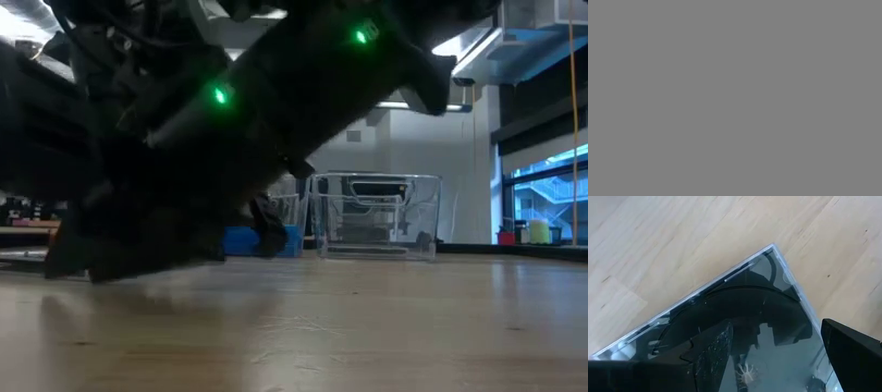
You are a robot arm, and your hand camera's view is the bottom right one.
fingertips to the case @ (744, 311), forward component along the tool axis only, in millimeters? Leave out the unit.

12

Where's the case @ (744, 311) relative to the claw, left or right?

left

